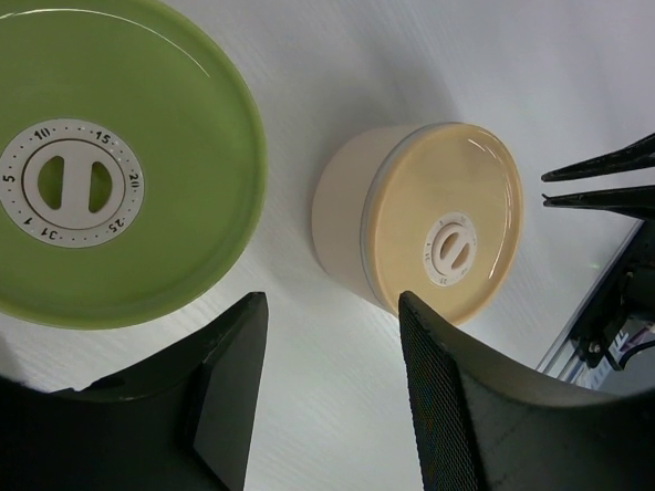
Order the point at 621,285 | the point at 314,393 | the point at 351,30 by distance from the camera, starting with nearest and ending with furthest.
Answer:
the point at 351,30 < the point at 314,393 < the point at 621,285

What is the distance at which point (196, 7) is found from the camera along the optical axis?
0.689 feet

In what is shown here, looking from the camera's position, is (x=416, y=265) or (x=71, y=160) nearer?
(x=71, y=160)

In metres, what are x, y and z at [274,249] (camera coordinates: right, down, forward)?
(-0.032, 0.002, 0.260)

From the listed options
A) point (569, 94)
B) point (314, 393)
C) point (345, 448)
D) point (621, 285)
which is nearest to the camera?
point (314, 393)

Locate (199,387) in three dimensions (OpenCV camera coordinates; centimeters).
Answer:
(-2.3, 2.6, 7.9)

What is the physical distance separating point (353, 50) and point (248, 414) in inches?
8.66

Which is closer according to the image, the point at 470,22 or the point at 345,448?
the point at 470,22

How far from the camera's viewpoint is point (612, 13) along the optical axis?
390 millimetres

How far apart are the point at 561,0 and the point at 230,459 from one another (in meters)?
0.414

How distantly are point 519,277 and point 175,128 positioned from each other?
344mm

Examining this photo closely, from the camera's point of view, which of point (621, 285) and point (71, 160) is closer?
point (71, 160)

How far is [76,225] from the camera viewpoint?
140 mm

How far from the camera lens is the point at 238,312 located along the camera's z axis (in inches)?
4.81

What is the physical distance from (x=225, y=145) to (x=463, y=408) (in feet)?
0.417

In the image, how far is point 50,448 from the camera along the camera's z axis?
4.4cm

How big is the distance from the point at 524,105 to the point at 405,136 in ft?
0.607

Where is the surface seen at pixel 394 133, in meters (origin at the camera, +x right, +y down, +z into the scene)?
(0.038, -0.063, 0.243)

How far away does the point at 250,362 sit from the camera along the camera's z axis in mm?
122

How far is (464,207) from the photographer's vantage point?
0.242m

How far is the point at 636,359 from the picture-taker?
0.533 meters

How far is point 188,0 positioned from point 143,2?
8.2 centimetres

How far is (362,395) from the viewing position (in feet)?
1.058
